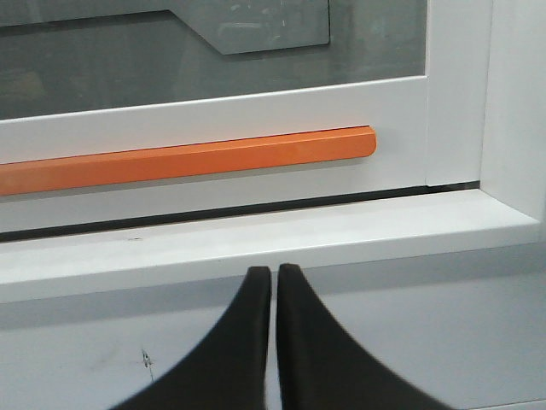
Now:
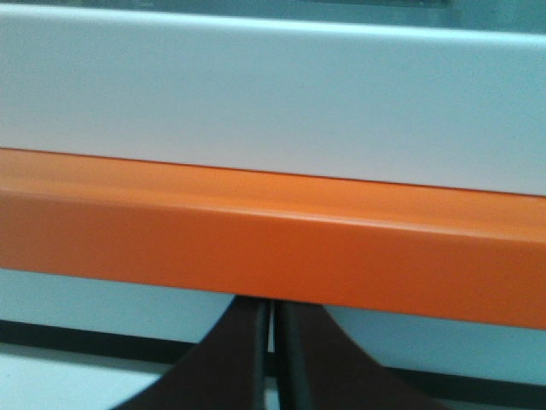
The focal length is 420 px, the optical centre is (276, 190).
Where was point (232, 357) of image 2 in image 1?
on the gripper
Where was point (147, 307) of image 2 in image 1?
[174, 193]
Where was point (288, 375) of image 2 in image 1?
on the gripper
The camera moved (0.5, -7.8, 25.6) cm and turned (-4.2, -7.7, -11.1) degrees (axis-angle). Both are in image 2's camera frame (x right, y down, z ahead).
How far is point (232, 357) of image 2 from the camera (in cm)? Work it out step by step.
In image 1: it moves with the camera, so can't triangulate
Estimated depth ≈ 7.3 cm
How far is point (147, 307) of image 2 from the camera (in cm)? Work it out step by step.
In image 1: (174, 193)
Lens distortion: small
Corrected for the turn = (174, 193) rotated by (4.2, 7.7, 11.1) degrees = (236, 149)
Disparity in y = 149 − 307 = -158 px
Pixels from centre = 149 − 190 = -41 px
Depth = (focal length × move down − pixels from centre × move ahead) / disparity = (420 × (-7.8) − (-41) × 25.6) / (-158) = (-3276 − (-1049.6)) / (-158) = -2226.4 / (-158) = 14.1 cm
